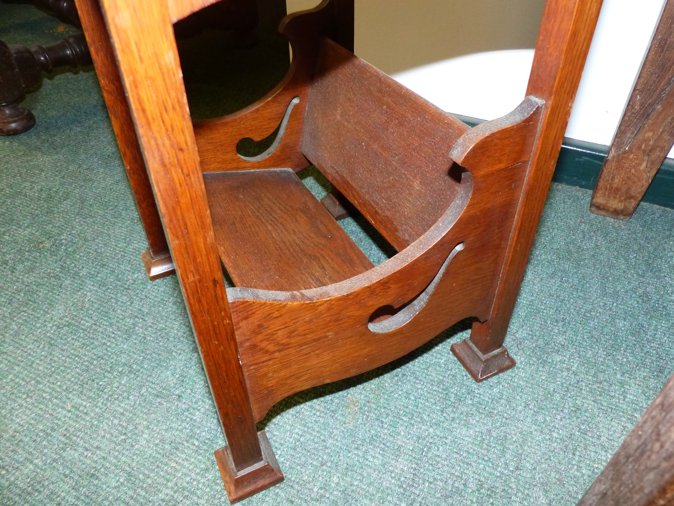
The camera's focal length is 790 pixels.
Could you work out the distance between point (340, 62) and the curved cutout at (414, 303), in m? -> ~0.296 m
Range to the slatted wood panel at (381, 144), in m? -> ~0.842 m
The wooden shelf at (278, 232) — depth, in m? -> ~0.892 m
